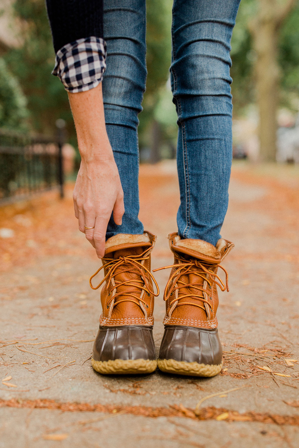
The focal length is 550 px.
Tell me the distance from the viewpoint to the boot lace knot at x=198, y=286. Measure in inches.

39.7

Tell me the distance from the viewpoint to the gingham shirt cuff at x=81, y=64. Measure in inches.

34.2

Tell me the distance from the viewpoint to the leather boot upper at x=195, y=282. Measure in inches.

39.6

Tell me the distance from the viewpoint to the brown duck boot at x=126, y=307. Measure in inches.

38.5

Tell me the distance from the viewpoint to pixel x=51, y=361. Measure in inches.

38.0

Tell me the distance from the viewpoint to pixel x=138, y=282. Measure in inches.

39.7

